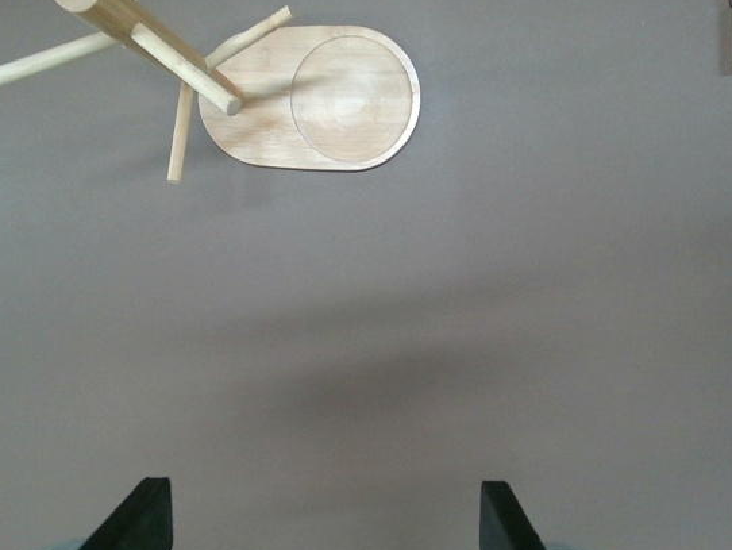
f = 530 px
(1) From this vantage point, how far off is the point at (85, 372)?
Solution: 56.6 centimetres
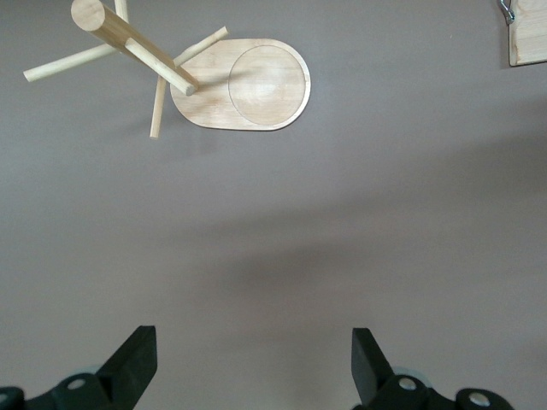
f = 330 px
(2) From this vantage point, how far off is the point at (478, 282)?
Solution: 57.7 centimetres
